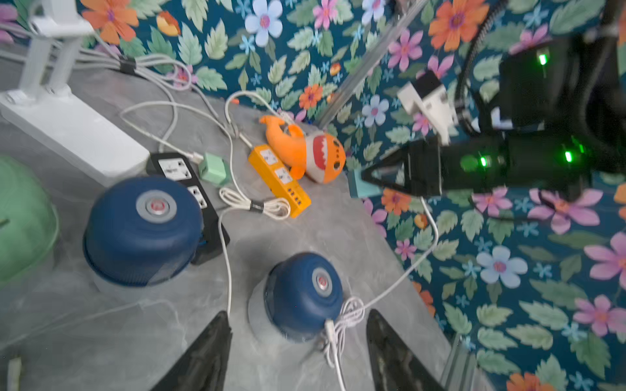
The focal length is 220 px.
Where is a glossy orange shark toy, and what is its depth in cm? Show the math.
Pixel: (314, 153)
Endpoints: (268, 142), (343, 166)
Size in pixels = √((343 − 268)² + (166 − 142)²) = 79 px
Physical size ≈ 19.0 cm
Distance from the camera = focal length × physical size / size in pixels = 220 × 19.0 / 79 = 52.9 cm
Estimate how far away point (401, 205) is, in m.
0.668
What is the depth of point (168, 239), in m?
0.179
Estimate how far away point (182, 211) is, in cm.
19.5
